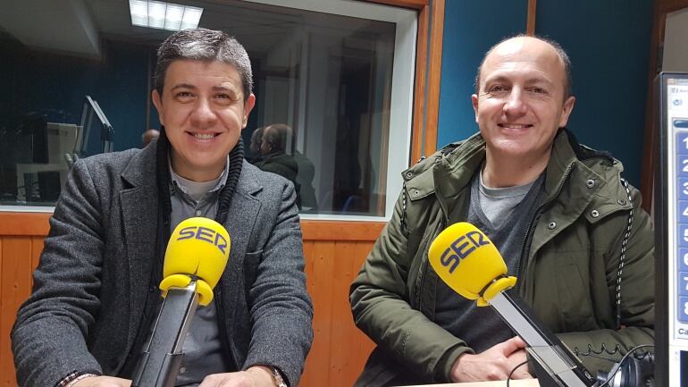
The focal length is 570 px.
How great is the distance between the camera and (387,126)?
293 cm

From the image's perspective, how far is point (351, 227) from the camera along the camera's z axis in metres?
2.62

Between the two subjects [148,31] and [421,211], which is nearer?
[421,211]

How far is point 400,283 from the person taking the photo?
161cm

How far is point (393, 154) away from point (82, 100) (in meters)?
1.46

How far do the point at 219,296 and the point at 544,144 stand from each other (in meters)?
0.93

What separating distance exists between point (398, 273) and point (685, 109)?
1.07 metres

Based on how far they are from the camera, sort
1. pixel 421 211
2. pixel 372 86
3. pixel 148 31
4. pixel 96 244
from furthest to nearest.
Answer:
pixel 372 86
pixel 148 31
pixel 421 211
pixel 96 244

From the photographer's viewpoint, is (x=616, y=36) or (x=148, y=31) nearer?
(x=148, y=31)

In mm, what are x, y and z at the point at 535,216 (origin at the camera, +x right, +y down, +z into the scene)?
(488, 59, 1451)

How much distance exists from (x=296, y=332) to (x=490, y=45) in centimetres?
199

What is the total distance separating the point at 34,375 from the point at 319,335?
1.62 m

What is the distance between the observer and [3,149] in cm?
229

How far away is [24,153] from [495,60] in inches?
74.1

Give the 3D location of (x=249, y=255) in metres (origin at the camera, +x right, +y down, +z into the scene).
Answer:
(-0.23, 0.15, 1.39)

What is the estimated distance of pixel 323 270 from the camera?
2.58 m

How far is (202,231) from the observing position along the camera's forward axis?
2.88 ft

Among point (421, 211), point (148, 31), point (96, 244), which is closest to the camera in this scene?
point (96, 244)

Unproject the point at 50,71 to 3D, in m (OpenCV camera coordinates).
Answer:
(-1.21, -0.50, 2.35)

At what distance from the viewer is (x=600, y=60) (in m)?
3.00

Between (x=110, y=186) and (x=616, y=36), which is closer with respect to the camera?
(x=110, y=186)

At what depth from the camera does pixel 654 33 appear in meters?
3.06

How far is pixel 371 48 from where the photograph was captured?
9.52ft
